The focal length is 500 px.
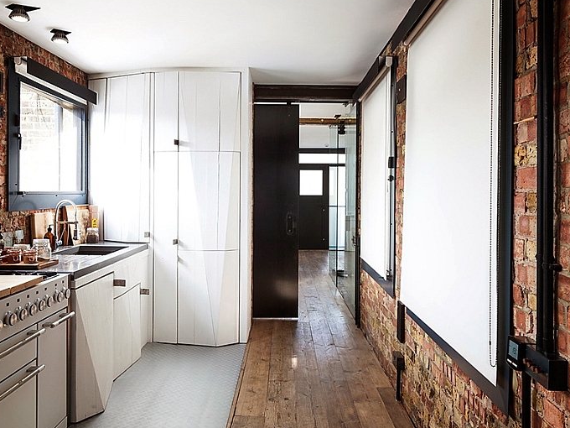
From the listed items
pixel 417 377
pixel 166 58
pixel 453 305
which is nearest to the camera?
pixel 453 305

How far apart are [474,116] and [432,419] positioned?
5.26 feet

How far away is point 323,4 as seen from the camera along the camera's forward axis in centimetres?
297

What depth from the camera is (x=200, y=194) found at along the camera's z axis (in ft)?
14.9

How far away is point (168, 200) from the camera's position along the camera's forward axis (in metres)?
4.55

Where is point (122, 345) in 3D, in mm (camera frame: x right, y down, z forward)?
(-1230, 993, 3828)

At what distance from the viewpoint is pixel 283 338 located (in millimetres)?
4825

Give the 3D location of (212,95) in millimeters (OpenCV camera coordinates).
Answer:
(-655, -1072, 4514)

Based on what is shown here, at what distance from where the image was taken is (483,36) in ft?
6.39

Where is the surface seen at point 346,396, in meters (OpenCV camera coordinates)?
(0.41, 1.23, 3.44)

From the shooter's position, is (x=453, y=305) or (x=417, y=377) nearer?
(x=453, y=305)

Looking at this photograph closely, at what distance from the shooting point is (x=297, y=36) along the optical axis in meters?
3.58

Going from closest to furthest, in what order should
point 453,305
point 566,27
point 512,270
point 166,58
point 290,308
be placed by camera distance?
point 566,27 < point 512,270 < point 453,305 < point 166,58 < point 290,308

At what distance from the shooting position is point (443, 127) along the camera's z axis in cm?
241

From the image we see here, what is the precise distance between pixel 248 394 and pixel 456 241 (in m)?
1.92

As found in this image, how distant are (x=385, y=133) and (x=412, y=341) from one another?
1.57 m

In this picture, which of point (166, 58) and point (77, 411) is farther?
point (166, 58)

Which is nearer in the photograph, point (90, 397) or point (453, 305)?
point (453, 305)

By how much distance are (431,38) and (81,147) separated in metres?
3.29

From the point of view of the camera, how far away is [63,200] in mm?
4103

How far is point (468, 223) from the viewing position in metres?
2.08

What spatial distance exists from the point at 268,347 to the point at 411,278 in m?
1.96

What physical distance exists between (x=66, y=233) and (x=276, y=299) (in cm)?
238
